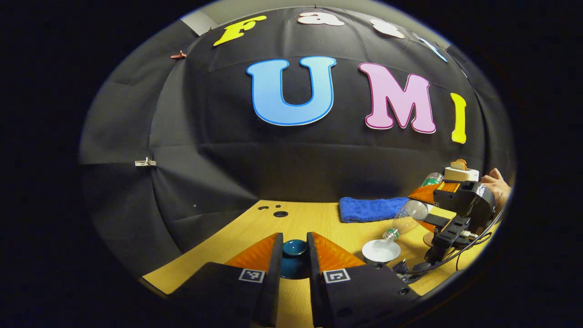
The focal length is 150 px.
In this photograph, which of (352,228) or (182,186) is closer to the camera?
(352,228)

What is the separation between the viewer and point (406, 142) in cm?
41.2

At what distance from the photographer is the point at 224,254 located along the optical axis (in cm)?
23.4

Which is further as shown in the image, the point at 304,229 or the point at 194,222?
the point at 194,222

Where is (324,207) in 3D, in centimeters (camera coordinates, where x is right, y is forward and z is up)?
(13.3, 55.7, -19.5)

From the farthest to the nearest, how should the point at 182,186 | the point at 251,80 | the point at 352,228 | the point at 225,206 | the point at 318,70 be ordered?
1. the point at 225,206
2. the point at 182,186
3. the point at 251,80
4. the point at 318,70
5. the point at 352,228

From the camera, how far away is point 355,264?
71mm

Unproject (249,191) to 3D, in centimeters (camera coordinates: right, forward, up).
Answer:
(-19.3, 63.0, -13.5)

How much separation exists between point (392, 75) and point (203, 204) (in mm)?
1009

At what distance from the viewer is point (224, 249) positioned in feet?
0.83

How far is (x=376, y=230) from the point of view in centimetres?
33.0

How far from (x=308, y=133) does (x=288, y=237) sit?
37.5cm

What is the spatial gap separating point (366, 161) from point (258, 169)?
0.42 metres

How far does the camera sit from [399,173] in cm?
45.4

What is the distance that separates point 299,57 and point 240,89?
0.27m

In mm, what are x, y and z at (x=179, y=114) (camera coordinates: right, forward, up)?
(-509, 470, 264)

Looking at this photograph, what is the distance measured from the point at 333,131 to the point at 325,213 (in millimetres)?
338

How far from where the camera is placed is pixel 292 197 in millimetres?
605

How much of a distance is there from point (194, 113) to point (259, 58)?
392mm

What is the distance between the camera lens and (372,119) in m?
0.42

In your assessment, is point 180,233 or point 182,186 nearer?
point 180,233

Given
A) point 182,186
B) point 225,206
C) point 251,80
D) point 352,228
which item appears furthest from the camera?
point 225,206

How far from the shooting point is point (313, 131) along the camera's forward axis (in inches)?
18.56
